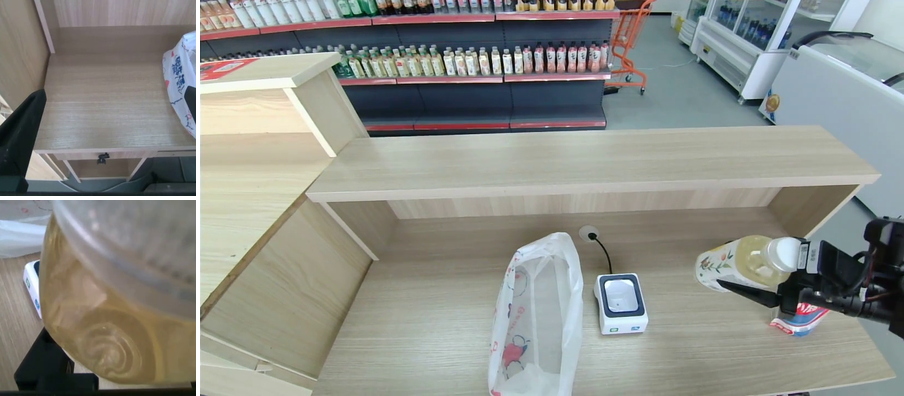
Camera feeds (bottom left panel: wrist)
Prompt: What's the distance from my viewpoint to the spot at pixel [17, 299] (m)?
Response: 0.344 m

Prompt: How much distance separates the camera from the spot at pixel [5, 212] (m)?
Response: 0.412 m

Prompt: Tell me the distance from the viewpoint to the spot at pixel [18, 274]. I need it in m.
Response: 0.366 m

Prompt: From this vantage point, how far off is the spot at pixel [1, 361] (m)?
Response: 0.296 m

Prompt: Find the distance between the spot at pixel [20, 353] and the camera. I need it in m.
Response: 0.308 m

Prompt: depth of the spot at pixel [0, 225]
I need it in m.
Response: 0.316 m

